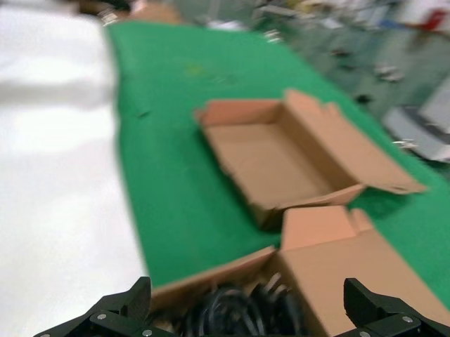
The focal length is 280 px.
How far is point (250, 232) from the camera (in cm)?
38.7
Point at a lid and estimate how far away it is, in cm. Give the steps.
Position in the image: (356, 154)
Edge pixels: (288, 90), (402, 193)
Size in pixels = sqrt((402 - 288)**2 + (193 - 90)**2) = 154 px
True size ~ 31.2 cm
Distance from the camera = focal length * true size / size in pixels = 280 * 31.2 / 154 = 56.7 cm
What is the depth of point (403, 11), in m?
5.40
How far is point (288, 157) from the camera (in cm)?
53.2
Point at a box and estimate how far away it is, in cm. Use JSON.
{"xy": [291, 152], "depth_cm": 54.7}
